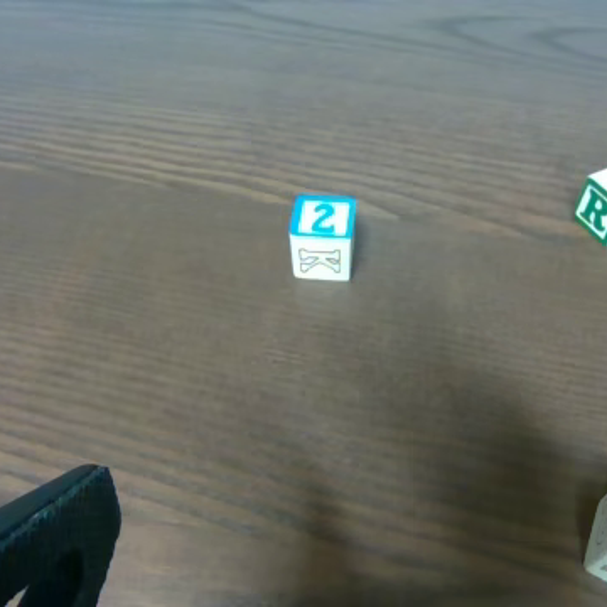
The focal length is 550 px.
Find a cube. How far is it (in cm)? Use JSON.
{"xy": [322, 213], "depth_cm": 26.4}
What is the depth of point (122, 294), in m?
0.270
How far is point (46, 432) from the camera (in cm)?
22.3
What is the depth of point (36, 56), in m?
0.411
